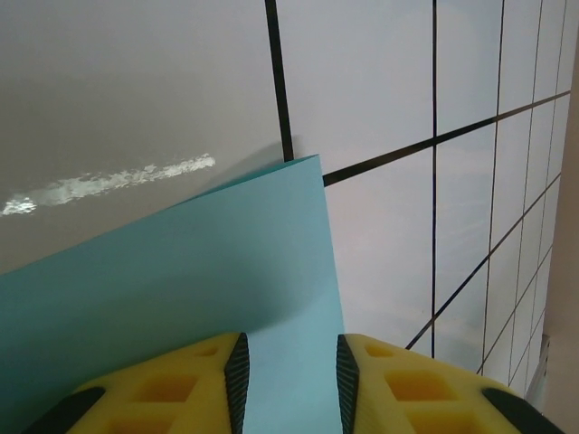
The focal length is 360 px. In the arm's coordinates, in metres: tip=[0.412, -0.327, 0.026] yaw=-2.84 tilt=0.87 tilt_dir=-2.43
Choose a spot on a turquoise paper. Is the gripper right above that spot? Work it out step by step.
Turquoise paper: at (238, 258)
Where the gripper would land: (259, 333)
Gap right in the picture ~ -0.007 m
Gap up in the picture ~ 0.023 m
Picture right, in the arm's axes = (cos(yaw), sin(yaw)) = (cos(-2.84), sin(-2.84)) = (-0.955, -0.297)
Picture up, in the arm's axes = (-sin(yaw), cos(yaw)) = (0.297, -0.955)
Move = gap right * picture right + gap up * picture up = -0.007 * (-0.955, -0.297) + 0.023 * (0.297, -0.955) = (0.014, -0.020) m
Target = tip + move = (0.412, -0.327) + (0.014, -0.020) = (0.426, -0.347) m
Distance to move = sqrt(0.014**2 + (-0.020)**2) = 0.024 m
Lined up (within 0.02 m)? 0.024 >= 0.02, so no
